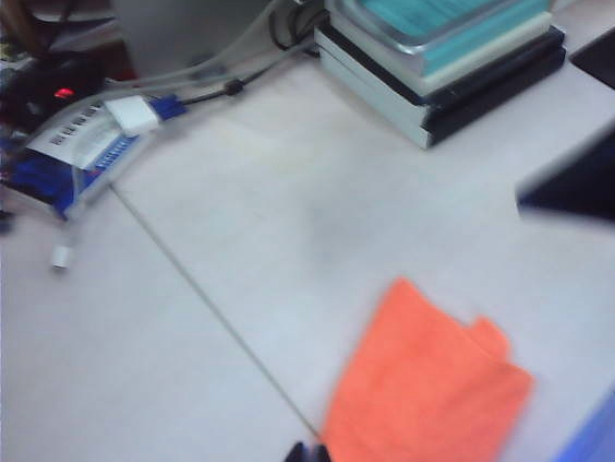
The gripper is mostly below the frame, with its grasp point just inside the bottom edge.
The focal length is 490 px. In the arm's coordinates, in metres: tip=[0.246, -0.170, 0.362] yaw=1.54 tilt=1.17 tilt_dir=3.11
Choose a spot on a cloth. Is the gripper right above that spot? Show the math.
Cloth: pixel (430, 399)
Going straight down, the gripper lands: below the picture
Error right in the picture ≈ 0.076 m
Error up in the picture ≈ 0.141 m
Picture right, in the arm's axes = (cos(yaw), sin(yaw)) = (cos(1.54), sin(1.54)) = (0.031, 1.000)
Picture up, in the arm's axes = (-sin(yaw), cos(yaw)) = (-1.000, 0.031)
Move = error right · picture right + error up · picture up = 0.076 · (0.031, 1.000) + 0.141 · (-1.000, 0.031) = (-0.139, 0.080) m
Goal = tip + move = (0.246, -0.170) + (-0.139, 0.080) = (0.107, -0.090) m
Distance to move = √((-0.139)² + 0.080²) = 0.160 m
Lined up (within 0.02 m)? 0.160 ≥ 0.02, so no
